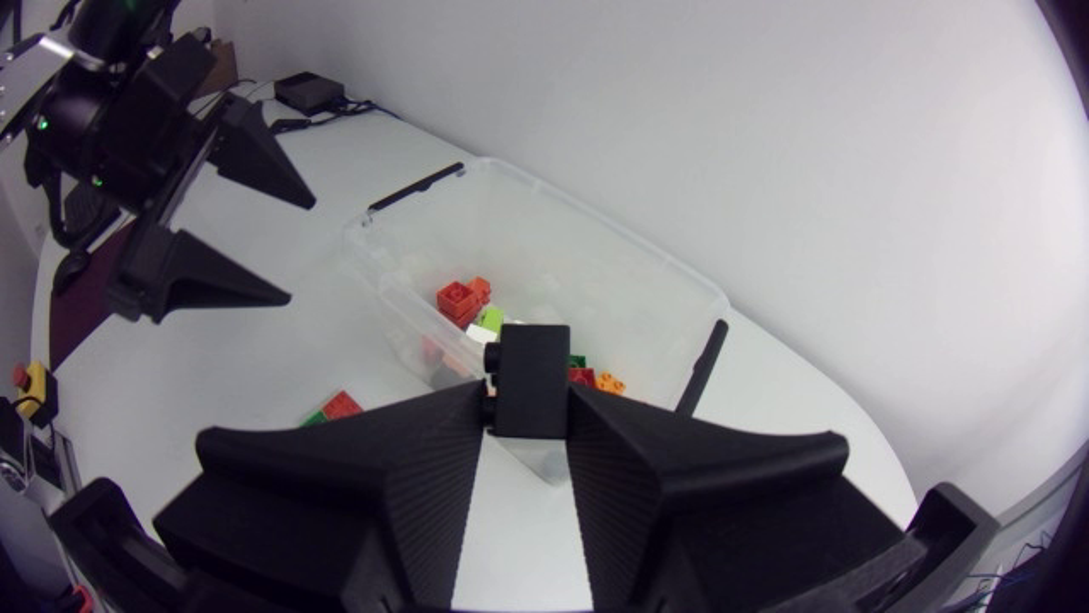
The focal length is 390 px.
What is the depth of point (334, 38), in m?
0.804
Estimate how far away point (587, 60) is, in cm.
50.4
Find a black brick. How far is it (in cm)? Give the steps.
Location: (531, 365)
Edges: (490, 382), (569, 382)
Apparent span = 569 − 490 = 79 px
True span ≈ 2.0 cm
Distance = focal length × true span / apparent span = 390 × 2.0 / 79 = 9.9 cm
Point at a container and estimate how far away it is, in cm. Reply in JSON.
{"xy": [562, 211], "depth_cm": 35.8}
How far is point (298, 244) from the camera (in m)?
0.493
